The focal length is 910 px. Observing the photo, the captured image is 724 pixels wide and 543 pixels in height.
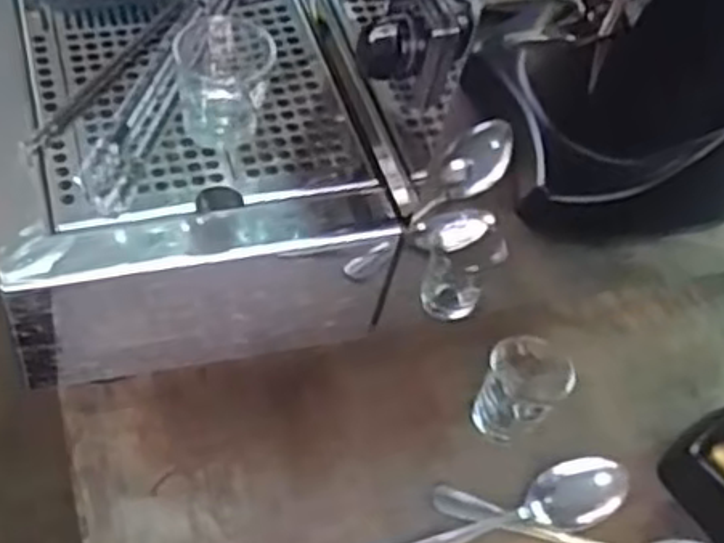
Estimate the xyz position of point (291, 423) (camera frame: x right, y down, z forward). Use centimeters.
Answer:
(-4.8, 9.7, 58.1)

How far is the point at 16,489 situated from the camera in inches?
54.22

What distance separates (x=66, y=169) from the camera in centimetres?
46.1

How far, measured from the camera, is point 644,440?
62.6cm

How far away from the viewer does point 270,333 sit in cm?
52.2

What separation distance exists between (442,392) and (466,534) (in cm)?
9.5

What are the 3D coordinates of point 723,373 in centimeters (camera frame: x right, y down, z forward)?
(23.1, 6.9, 66.8)

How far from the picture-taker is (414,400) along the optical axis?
60.7 cm

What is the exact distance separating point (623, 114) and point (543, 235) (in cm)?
9.5

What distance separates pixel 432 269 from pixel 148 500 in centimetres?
25.1

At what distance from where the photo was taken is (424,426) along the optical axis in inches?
23.58

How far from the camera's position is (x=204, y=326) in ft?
1.642

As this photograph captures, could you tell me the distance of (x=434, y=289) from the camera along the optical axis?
64.7 cm

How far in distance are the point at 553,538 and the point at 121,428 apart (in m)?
0.264

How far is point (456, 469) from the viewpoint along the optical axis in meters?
0.578

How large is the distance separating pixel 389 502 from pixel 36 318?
0.796ft

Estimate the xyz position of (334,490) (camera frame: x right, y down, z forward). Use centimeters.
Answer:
(-2.0, 13.3, 55.9)
